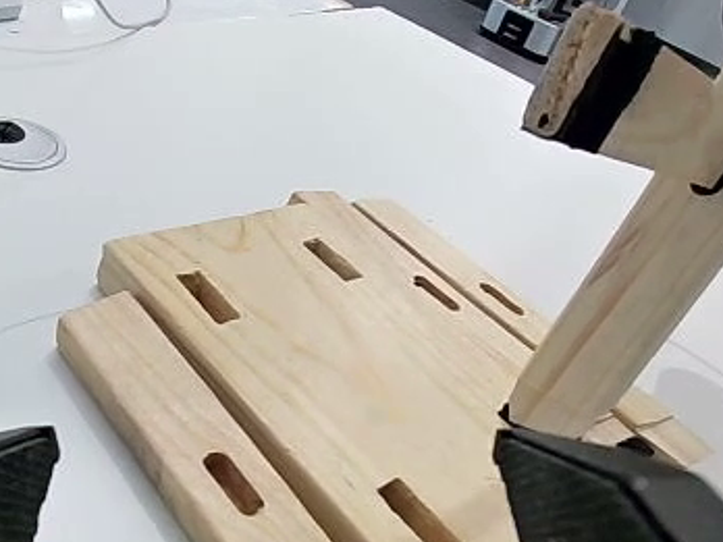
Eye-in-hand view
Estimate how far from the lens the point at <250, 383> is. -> The camera is 24.6 cm from the point at <250, 383>.
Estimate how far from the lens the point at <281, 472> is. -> The camera is 22.2 cm from the point at <281, 472>.
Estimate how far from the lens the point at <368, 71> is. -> The camera is 68.9 cm from the point at <368, 71>.
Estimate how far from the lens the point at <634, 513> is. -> The camera is 6.5 cm from the point at <634, 513>.
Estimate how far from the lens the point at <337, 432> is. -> The camera is 24.0 cm from the point at <337, 432>.
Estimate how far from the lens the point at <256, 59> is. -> The camera is 61.9 cm from the point at <256, 59>.
